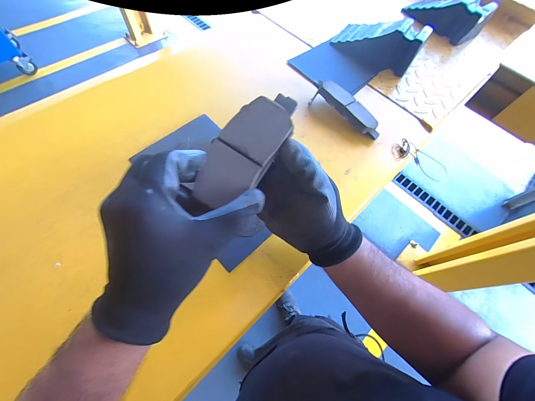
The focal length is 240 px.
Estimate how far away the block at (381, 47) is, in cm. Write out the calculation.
Endpoints: (330, 39), (426, 39)
Real size ≈ 20.0 cm
Size in the image = 426 - 330 = 96 px
Distance from the camera = focal length × real size / size in the image = 240 × 20.0 / 96 = 50.0 cm
